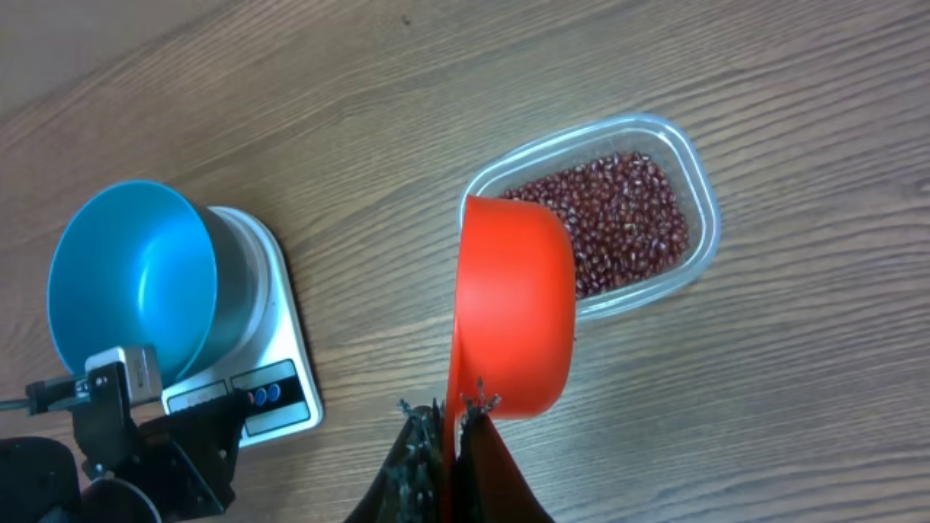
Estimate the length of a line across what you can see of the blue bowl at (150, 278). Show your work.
Physical size ≈ 16.3 cm
Edges: (52, 267), (253, 298)
Size in pixels = √((253 - 52)² + (298 - 267)²) = 203 px
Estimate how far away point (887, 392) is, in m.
0.308
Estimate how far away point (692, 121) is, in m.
0.356
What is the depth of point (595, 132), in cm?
30.3
